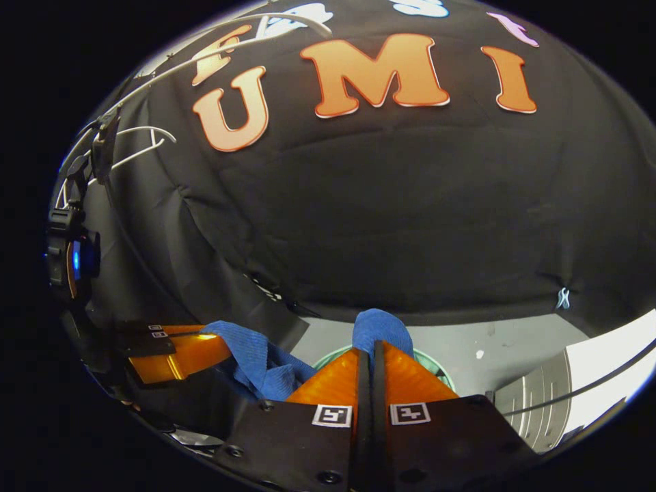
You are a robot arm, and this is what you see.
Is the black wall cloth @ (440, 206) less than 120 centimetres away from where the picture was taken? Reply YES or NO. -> YES
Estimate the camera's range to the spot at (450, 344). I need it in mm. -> 845 millimetres
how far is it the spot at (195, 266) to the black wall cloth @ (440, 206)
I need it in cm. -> 92.3 centimetres
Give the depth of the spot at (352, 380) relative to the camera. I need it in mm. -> 92 millimetres
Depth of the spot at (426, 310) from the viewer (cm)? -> 91.1 centimetres
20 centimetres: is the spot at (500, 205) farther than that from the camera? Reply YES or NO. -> YES
